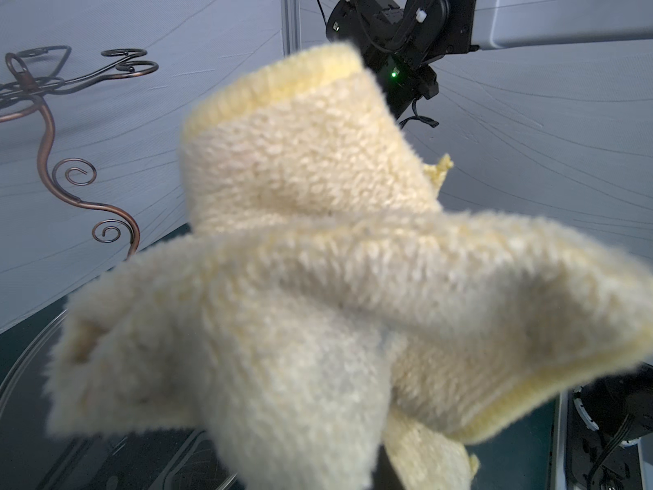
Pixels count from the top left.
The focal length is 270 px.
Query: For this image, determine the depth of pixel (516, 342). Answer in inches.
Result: 2.1 in.
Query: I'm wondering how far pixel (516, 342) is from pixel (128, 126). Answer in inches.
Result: 23.3 in.
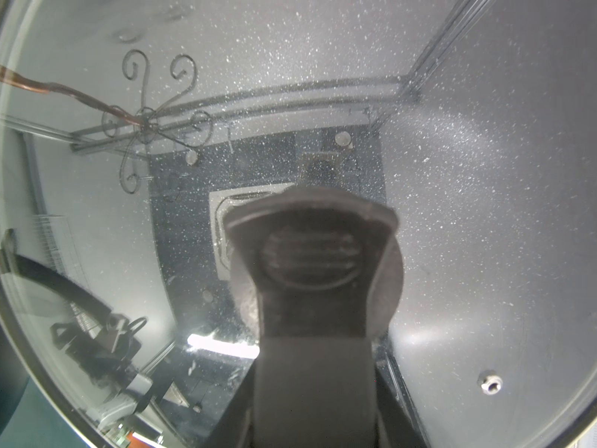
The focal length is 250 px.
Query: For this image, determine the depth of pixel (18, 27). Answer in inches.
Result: 4.4 in.
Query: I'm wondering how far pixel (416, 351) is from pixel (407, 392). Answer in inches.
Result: 0.8 in.
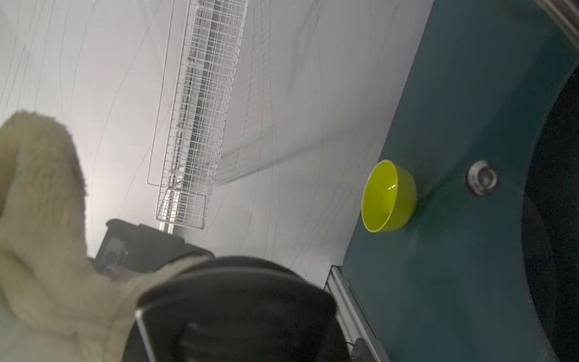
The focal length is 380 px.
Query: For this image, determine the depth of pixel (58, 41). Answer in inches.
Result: 25.5 in.
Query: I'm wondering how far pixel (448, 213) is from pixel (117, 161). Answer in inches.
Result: 22.9 in.
